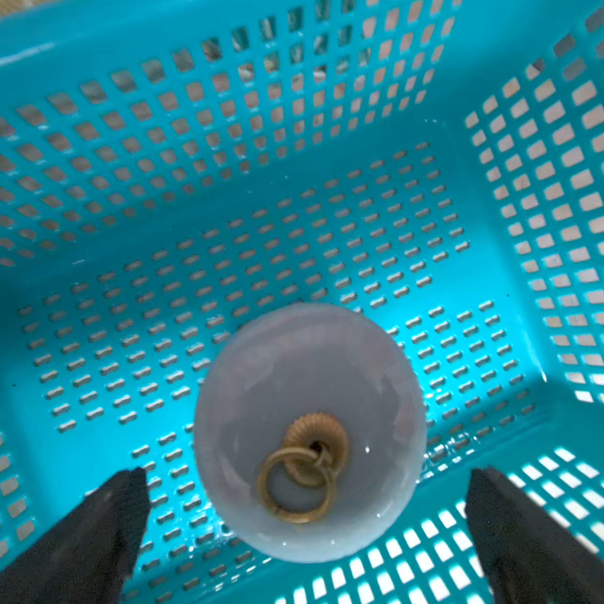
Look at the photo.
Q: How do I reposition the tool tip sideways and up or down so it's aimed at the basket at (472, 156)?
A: Right 3.9 in, up 2.2 in.
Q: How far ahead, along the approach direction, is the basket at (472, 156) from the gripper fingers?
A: ~6.3 in.
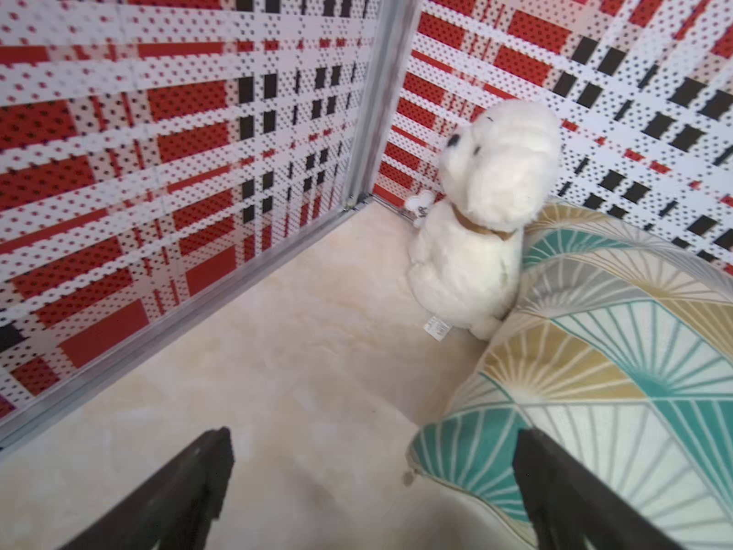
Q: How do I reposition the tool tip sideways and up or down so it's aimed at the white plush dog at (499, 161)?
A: Right 4.2 in, up 1.9 in.
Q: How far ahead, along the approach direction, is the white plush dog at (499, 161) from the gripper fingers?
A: ~8.1 in.
